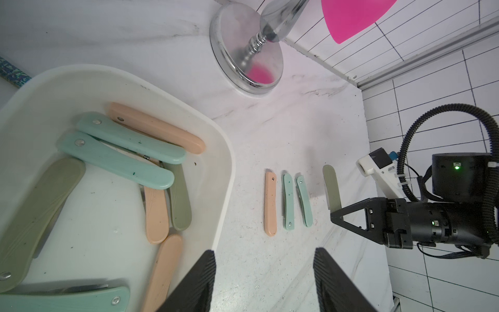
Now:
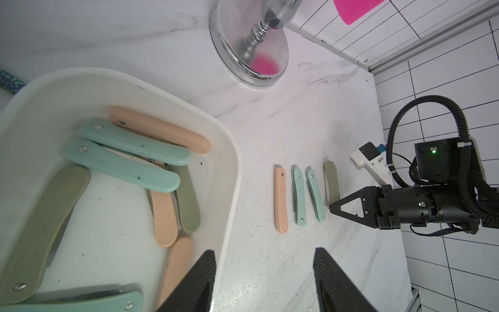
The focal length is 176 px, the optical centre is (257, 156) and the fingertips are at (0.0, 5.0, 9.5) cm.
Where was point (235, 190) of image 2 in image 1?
[228, 190]
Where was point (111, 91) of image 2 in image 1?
[113, 88]
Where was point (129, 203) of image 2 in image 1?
[122, 198]
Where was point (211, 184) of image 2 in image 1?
[204, 184]
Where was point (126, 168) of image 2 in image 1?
[122, 163]
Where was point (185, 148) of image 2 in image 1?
[180, 147]
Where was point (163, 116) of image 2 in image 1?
[161, 115]
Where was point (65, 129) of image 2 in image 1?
[64, 122]
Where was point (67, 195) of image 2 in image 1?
[61, 186]
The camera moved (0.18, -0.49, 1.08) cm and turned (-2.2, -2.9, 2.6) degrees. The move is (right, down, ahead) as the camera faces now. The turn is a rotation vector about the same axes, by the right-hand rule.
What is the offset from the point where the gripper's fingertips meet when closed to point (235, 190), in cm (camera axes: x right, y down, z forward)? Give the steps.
Match in image 1: (228, 190)
Lens distortion: small
Without the rotation = (228, 190) rotated by (2.2, 2.9, -2.6) degrees = (239, 184)
Disparity in y = 184 - 190 = -6 px, too small to triangulate
Depth by eye ≈ 18.1 cm
Right of the camera ≈ -2.3 cm
Down from the camera ≈ 3.3 cm
From the fingertips = (right, down, depth) - fingertips = (-2.3, 3.3, 18.1) - (0.0, 5.0, 9.5) = (-2.3, -1.7, 8.6) cm
If I closed now, would that point be between the fingertips? no
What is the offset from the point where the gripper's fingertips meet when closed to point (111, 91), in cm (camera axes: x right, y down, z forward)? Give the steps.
Match in image 1: (113, 88)
Lens distortion: small, but non-square pixels can throw off triangulation
Depth by eye ≈ 14.9 cm
Right of the camera ≈ -12.5 cm
Down from the camera ≈ -5.2 cm
From the fingertips = (right, down, depth) - fingertips = (-12.5, -5.2, 14.9) - (0.0, 5.0, 9.5) = (-12.5, -10.2, 5.4) cm
If I closed now, would that point be between the fingertips? no
